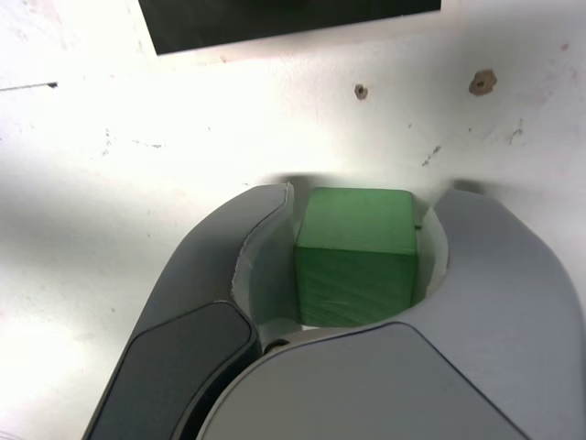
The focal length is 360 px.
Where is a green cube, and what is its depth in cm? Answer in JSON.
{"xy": [354, 247], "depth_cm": 11.6}
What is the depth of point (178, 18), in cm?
12.3
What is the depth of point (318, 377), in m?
0.056
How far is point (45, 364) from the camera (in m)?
0.312
